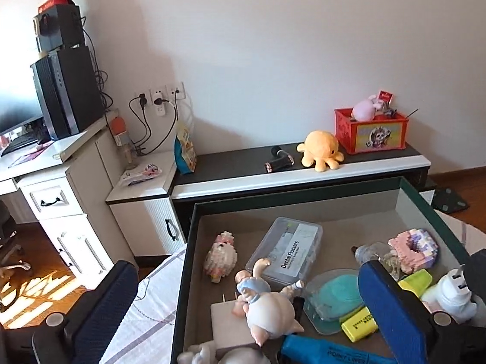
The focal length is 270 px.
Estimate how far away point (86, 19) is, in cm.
95.1
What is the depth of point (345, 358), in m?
0.167
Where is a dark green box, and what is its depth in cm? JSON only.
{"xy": [295, 200], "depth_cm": 32.5}
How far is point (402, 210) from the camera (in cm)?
31.7
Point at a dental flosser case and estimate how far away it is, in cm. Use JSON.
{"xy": [287, 252], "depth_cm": 26.4}
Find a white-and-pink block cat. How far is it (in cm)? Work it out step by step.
Pixel: (220, 256)
Edges: (209, 251), (236, 265)
Size in pixels = √((236 − 209)² + (265 − 251)²) = 30 px
Real size ≈ 3.3 cm
Distance = focal length × real size / size in pixels = 270 × 3.3 / 30 = 29.7 cm
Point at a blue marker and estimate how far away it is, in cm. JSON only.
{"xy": [339, 357], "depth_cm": 16.8}
